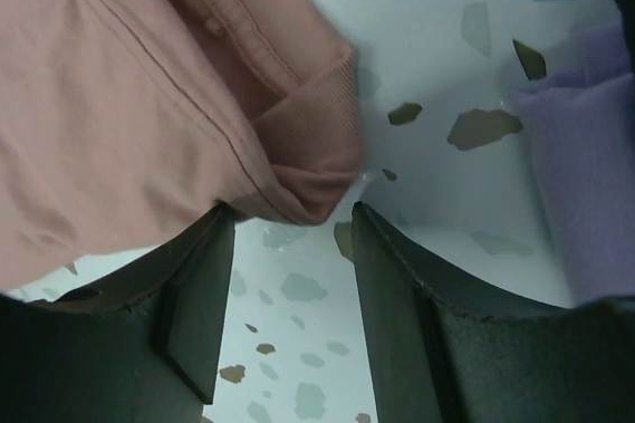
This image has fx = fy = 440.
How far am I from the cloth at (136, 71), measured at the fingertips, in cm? roughly 6.7 cm
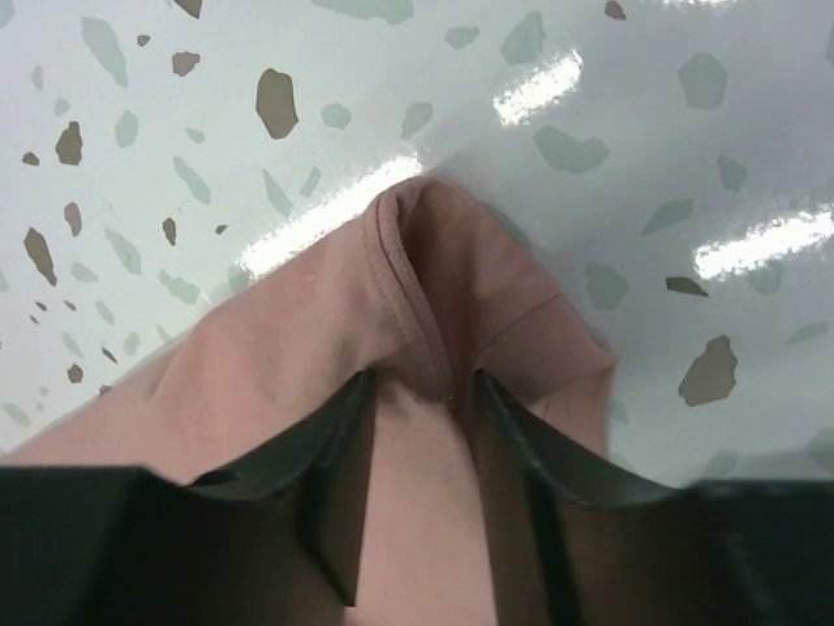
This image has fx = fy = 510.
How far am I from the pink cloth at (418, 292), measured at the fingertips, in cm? roughly 3.0 cm
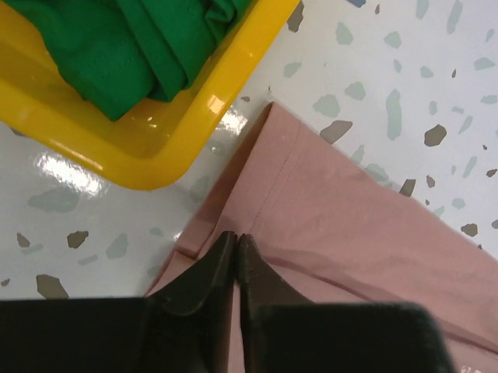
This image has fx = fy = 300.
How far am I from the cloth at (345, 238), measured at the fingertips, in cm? roughly 9.1 cm
